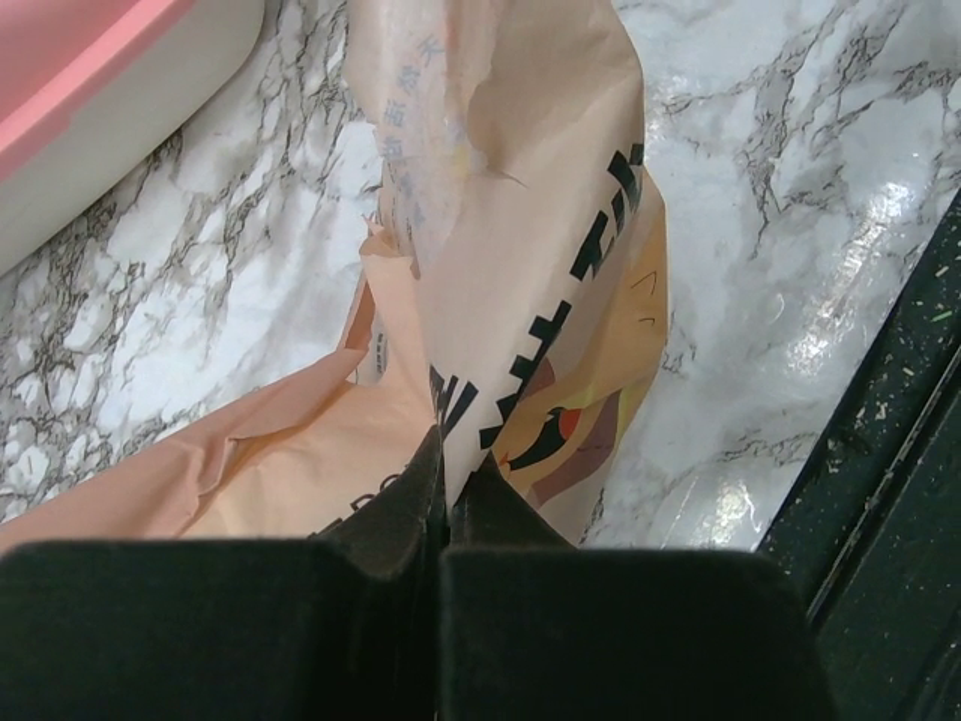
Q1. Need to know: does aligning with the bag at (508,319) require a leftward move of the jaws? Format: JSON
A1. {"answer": false}

